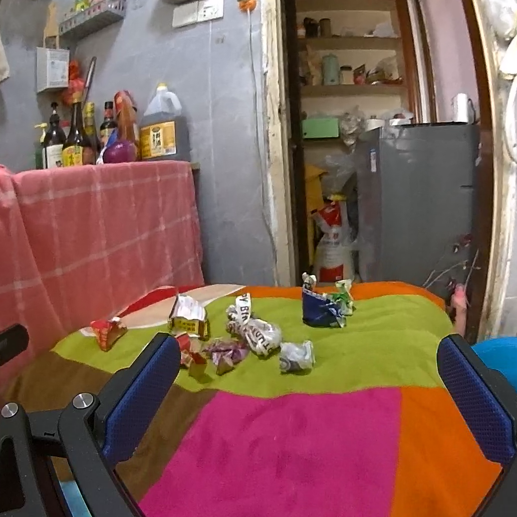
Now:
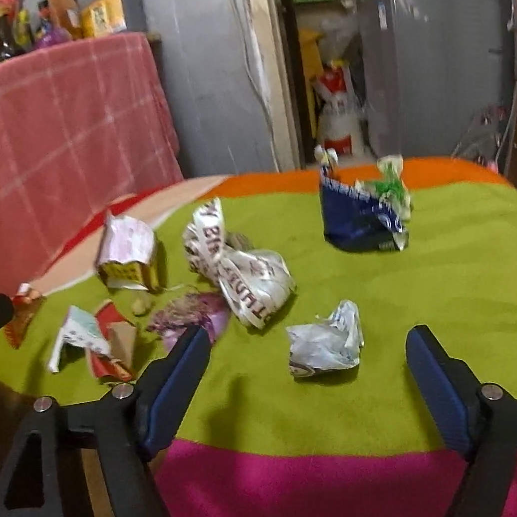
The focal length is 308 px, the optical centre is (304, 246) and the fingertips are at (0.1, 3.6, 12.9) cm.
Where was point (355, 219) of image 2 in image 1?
[318, 310]
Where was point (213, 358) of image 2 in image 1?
[239, 366]
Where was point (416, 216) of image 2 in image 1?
[356, 313]
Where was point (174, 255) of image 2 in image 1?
[215, 322]
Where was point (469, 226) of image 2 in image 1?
[384, 316]
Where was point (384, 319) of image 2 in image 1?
[326, 352]
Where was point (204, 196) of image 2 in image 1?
[234, 293]
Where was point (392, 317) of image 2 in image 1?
[331, 351]
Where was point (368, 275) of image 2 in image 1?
[321, 337]
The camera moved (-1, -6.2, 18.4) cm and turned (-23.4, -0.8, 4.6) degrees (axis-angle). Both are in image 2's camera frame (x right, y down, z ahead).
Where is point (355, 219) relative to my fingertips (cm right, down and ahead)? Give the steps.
Same point in image 1: (318, 310)
Lens distortion: small
With the camera's turn undone = (318, 310) rotated by (23.4, 0.8, -4.6) degrees = (322, 181)
Disparity in y = 181 - 219 = -38 px
Pixels from centre = 181 - 246 = -65 px
Depth = (focal length · move down - pixels from centre · move ahead) / disparity = (308 · (-6.2) - (-65) · 18.4) / (-38) = (-1909.6 - (-1196)) / (-38) = -713.6 / (-38) = 18.8 cm
Right of the camera = (x - centre x) · depth / focal length = (355 - 304) · 18.8 / 308 = 3.1 cm
Down from the camera = (y - centre y) · depth / focal length = (219 - 246) · 18.8 / 308 = -1.6 cm
From the fingertips = (right, down, depth) - fingertips = (3.1, -1.6, 18.8) - (0.1, 3.6, 12.9) = (3.0, -5.2, 5.9) cm
Between the fingers? no
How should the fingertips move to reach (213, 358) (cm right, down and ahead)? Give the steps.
Same point in image 1: (239, 366)
Lens distortion: significant, but it mostly cancels in the depth
With the camera's turn undone = (239, 366) rotated by (23.4, 0.8, -4.6) degrees = (252, 239)
Disparity in y = 239 - 358 = -119 px
Pixels from centre = 239 - 246 = -7 px
Depth = (focal length · move down - pixels from centre · move ahead) / disparity = (308 · (-6.2) - (-7) · 18.4) / (-119) = (-1909.6 - (-128.8)) / (-119) = -1780.8 / (-119) = 15.0 cm
Right of the camera ≈ -4.8 cm
Down from the camera ≈ 5.9 cm
From the fingertips = (right, down, depth) - fingertips = (-4.8, 5.9, 15.0) - (0.1, 3.6, 12.9) = (-4.9, 2.3, 2.1) cm
Between the fingers? no
